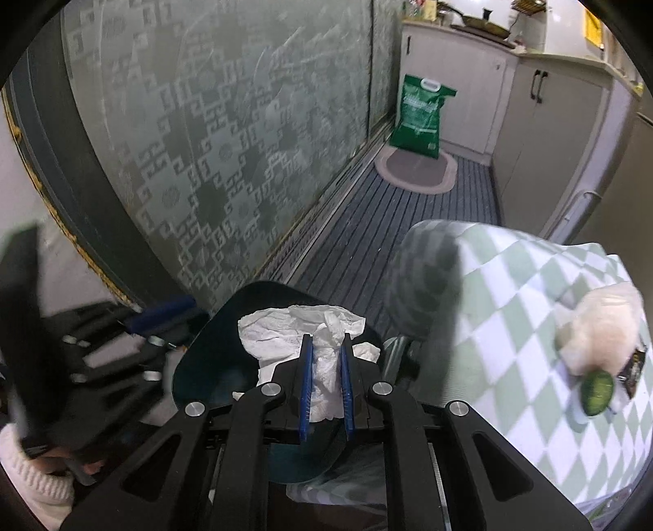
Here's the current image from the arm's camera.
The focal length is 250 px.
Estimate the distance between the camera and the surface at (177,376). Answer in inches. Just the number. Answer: 10.2
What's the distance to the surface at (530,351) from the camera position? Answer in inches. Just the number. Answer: 4.2
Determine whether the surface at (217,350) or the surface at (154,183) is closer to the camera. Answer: surface at (154,183)
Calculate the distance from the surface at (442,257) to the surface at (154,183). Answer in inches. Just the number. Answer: 12.2
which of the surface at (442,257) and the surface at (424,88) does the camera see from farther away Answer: surface at (424,88)
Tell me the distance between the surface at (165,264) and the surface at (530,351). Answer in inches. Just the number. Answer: 15.3
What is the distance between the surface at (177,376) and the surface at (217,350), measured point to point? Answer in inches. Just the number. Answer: 3.2
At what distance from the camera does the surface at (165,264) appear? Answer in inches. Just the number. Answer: 11.3
